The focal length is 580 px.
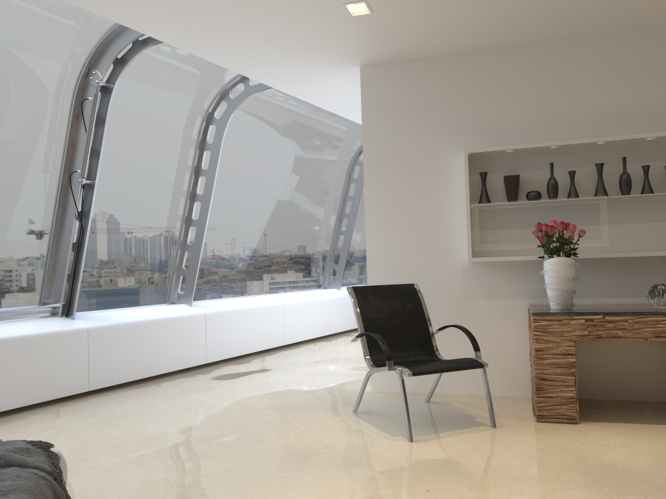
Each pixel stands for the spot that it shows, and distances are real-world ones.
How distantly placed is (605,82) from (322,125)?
433 centimetres

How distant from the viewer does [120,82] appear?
5.46 metres

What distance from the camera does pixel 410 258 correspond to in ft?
16.4

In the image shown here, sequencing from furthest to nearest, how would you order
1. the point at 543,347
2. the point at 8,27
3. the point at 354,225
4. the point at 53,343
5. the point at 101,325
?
1. the point at 354,225
2. the point at 101,325
3. the point at 53,343
4. the point at 8,27
5. the point at 543,347

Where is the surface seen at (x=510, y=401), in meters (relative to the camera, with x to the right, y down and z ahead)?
(1.40, 1.20, 4.55)

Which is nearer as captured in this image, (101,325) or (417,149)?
(417,149)

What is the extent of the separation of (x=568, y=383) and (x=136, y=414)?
10.6 ft

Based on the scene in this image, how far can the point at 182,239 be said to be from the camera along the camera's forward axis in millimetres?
6704

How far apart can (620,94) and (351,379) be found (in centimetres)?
343

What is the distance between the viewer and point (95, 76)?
5.07 metres

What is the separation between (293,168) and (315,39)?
3.77 m

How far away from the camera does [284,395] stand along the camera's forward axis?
5050 millimetres

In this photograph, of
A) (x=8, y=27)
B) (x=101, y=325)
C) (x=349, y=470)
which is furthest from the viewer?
(x=101, y=325)

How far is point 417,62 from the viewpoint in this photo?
16.4ft

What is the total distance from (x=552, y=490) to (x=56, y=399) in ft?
14.1

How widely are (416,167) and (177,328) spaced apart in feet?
10.2

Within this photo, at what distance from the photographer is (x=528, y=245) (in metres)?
4.55

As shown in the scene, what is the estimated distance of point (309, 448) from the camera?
3.55 m

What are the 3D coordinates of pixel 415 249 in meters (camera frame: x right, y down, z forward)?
(0.72, 0.00, 4.99)

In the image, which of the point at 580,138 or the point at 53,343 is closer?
the point at 580,138

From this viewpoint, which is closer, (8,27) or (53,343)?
(8,27)

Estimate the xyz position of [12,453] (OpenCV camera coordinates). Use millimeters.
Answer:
(-1141, 726, 2054)

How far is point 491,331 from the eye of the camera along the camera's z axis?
479 cm
